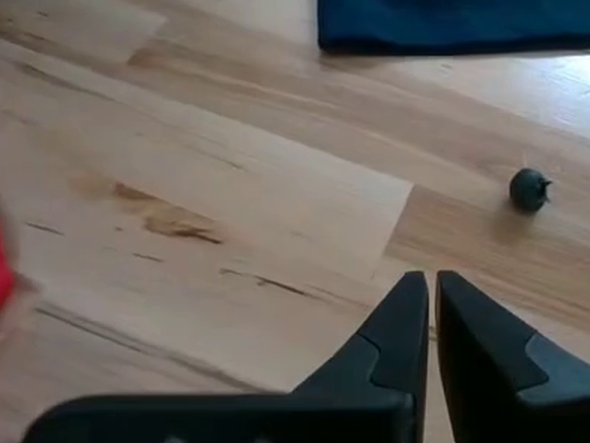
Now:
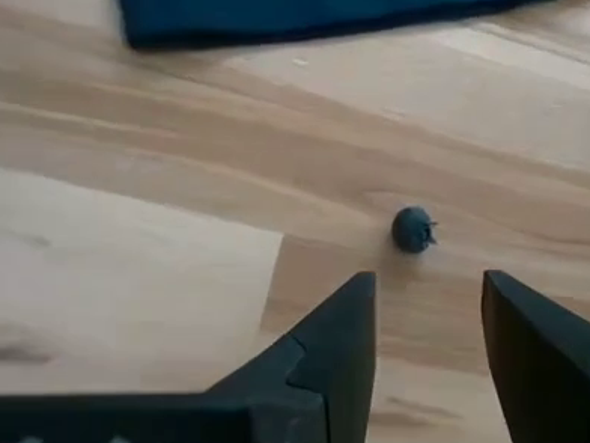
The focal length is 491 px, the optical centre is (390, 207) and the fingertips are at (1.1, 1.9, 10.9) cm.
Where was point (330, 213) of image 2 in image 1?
[454, 174]
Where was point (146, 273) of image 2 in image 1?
[303, 196]
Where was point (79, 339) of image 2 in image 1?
[245, 233]
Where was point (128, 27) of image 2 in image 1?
[320, 35]
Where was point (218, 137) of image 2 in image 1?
[373, 112]
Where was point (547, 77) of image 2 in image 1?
out of view
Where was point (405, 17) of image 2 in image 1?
[535, 43]
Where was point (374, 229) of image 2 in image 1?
[492, 190]
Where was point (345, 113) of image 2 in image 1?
[476, 105]
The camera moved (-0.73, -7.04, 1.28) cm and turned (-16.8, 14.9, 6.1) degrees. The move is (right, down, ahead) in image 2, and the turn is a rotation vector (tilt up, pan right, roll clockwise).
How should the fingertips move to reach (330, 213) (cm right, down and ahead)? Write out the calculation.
In image 1: (454, 174)
Lens distortion: small
Without the rotation = (454, 174) rotated by (16.8, -14.9, -6.1) degrees = (313, 21)
Shift in y = 21 - 213 = -192 px
Pixels from centre = 21 - 207 = -186 px
Depth = (focal length · move down - pixels from centre · move ahead) / shift = (491 · (-7.04) - (-186) · 1.28) / (-192) = (-3456.64 - (-238.08)) / (-192) = -3218.56 / (-192) = 16.8 cm
Right of the camera = (x - centre x) · depth / focal length = (330 - 390) · 16.8 / 491 = -2.1 cm
Down from the camera = (y - centre y) · depth / focal length = (213 - 207) · 16.8 / 491 = 0.2 cm
From the fingertips = (right, down, depth) - fingertips = (-2.1, 0.2, 16.8) - (1.1, 1.9, 10.9) = (-3.2, -1.7, 5.9) cm
Between the fingers? no
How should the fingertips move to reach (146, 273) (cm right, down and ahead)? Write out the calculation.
In image 1: (303, 196)
Lens distortion: small
Without the rotation = (303, 196) rotated by (16.8, -14.9, -6.1) degrees = (143, 57)
Shift in y = 57 - 273 = -216 px
Pixels from centre = 57 - 207 = -150 px
Depth = (focal length · move down - pixels from centre · move ahead) / shift = (491 · (-7.04) - (-150) · 1.28) / (-216) = (-3456.64 - (-192)) / (-216) = -3264.64 / (-216) = 15.1 cm
Right of the camera = (x - centre x) · depth / focal length = (146 - 390) · 15.1 / 491 = -7.5 cm
Down from the camera = (y - centre y) · depth / focal length = (273 - 207) · 15.1 / 491 = 2.0 cm
From the fingertips = (right, down, depth) - fingertips = (-7.5, 2.0, 15.1) - (1.1, 1.9, 10.9) = (-8.6, 0.1, 4.2) cm
Between the fingers? no
